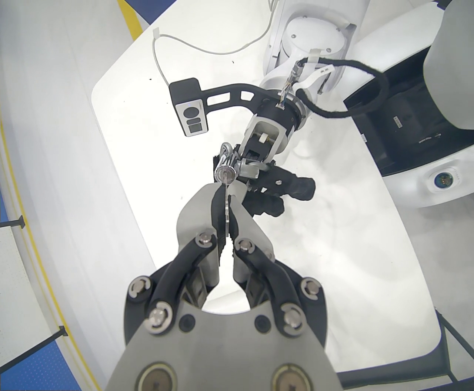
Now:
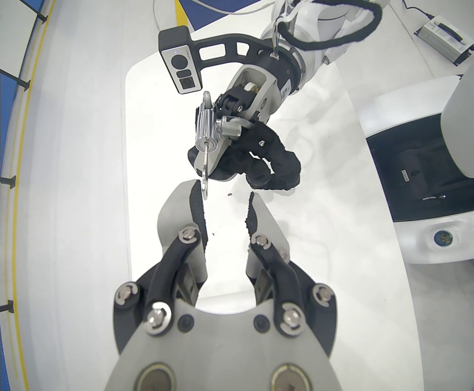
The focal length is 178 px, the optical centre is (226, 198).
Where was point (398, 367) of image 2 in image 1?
[413, 313]
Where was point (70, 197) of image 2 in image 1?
[80, 221]
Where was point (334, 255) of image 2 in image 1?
[339, 232]
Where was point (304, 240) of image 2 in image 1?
[309, 224]
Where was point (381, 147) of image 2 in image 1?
[368, 98]
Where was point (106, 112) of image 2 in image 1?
[82, 128]
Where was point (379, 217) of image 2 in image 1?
[375, 188]
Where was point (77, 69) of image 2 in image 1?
[38, 91]
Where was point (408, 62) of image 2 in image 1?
out of view
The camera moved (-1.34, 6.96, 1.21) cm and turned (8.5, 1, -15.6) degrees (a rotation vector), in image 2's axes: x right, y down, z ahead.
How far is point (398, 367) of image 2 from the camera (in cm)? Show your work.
Match in image 1: (413, 313)
Lens distortion: too large to triangulate
Depth ≈ 26.3 cm
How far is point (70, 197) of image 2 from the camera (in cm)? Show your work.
Match in image 1: (80, 221)
Lens distortion: too large to triangulate
Depth ≈ 152.8 cm
